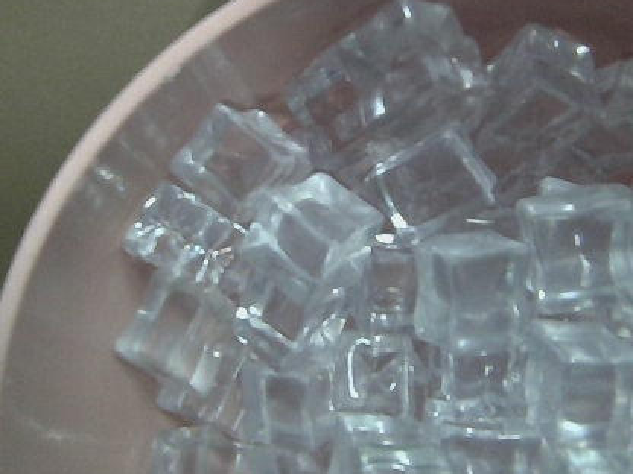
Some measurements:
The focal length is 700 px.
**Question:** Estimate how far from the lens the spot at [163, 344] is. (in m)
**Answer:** 0.177 metres

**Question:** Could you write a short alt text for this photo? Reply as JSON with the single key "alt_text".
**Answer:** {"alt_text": "Close-up of a pile of clear cubes inside a round pink container"}

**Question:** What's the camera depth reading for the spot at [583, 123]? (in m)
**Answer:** 0.164 metres

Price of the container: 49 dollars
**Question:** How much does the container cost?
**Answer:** The container costs 49 dollars.

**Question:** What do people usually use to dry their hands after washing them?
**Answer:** A towel

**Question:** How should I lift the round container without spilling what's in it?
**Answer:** Keep it level, using both hands

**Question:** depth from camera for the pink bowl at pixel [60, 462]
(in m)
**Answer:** 0.155 metres

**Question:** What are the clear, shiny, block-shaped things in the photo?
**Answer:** They look like ice cubes, either real or clear plastic ones.

